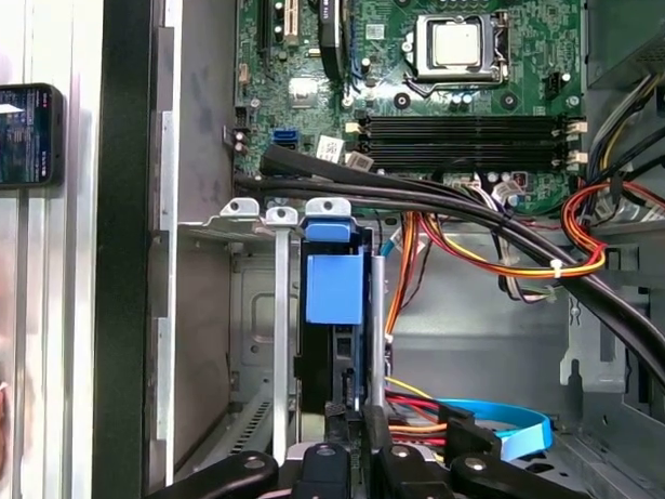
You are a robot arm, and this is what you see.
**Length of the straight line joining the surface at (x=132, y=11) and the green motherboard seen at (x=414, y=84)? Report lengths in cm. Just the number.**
20.4

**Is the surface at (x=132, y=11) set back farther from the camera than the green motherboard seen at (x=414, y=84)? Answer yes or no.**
No

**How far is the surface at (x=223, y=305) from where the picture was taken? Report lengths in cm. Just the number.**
30.1

